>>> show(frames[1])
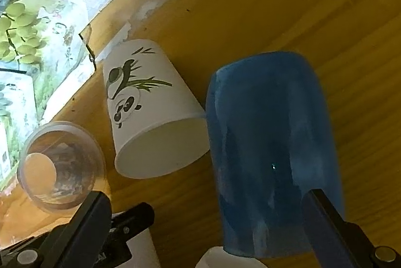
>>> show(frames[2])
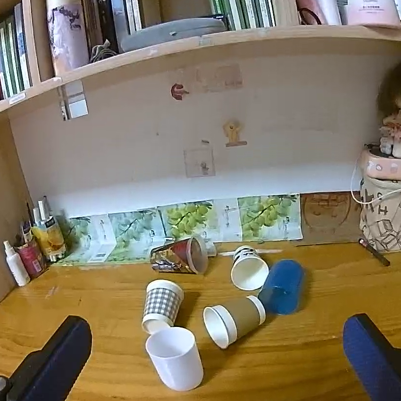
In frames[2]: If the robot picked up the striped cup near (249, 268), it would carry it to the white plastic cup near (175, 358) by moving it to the left in the frame.
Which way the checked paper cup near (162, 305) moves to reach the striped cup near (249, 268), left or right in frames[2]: right.
